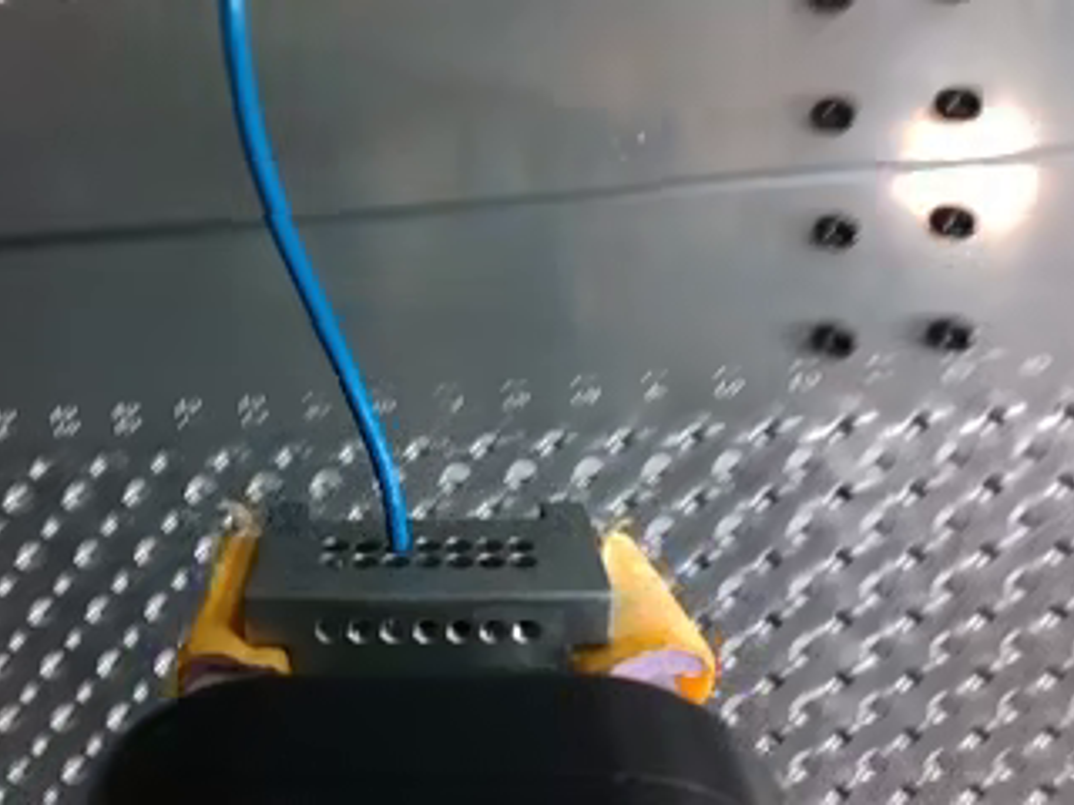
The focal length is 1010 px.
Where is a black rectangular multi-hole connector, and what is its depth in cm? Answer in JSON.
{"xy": [491, 602], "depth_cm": 11.1}
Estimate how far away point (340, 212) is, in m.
0.286
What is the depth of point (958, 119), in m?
0.260
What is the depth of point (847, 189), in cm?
26.8
